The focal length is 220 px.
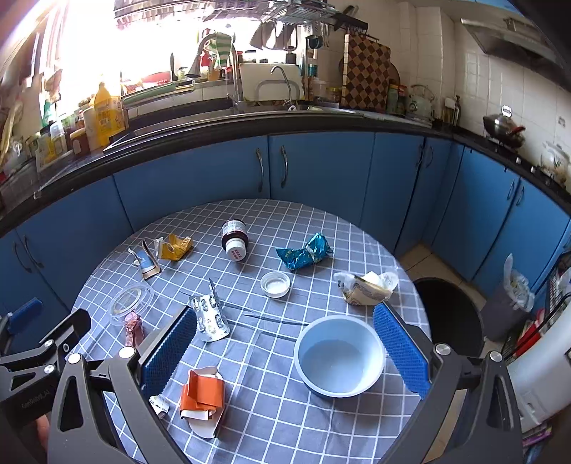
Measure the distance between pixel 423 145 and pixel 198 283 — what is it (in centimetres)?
100.2

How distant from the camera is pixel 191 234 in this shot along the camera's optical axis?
40.6 cm

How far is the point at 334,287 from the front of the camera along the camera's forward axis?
1.001 ft

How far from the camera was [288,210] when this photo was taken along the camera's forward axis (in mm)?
468

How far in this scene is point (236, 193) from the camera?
1.738 feet

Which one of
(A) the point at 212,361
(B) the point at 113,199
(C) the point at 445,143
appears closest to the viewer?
(A) the point at 212,361

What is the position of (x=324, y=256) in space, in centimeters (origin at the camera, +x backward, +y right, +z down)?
(-35.5, 6.5, 2.3)

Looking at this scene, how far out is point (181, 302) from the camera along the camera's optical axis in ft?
0.921

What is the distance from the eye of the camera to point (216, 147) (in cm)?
44.0

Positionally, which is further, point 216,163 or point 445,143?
point 445,143

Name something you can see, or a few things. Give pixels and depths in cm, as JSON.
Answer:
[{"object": "silver blister pack", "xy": [211, 317], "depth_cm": 26.1}, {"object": "yellow wrapper", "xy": [175, 246], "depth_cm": 35.1}, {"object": "white cap", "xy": [274, 284], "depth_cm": 30.7}, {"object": "teal foil wrapper", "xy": [303, 251], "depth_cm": 32.6}, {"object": "brown bottle", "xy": [234, 237], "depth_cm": 33.6}, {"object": "torn box", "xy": [144, 262], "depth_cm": 33.7}]

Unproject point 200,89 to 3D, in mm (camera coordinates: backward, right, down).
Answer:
(-725, -366, -662)

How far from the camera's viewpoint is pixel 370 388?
0.613 feet

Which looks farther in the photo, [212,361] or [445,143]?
[445,143]

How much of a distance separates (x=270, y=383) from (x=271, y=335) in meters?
0.062

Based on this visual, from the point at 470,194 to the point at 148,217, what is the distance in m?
1.431

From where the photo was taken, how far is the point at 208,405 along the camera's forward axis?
15.3 centimetres

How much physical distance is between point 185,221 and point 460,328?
670 millimetres
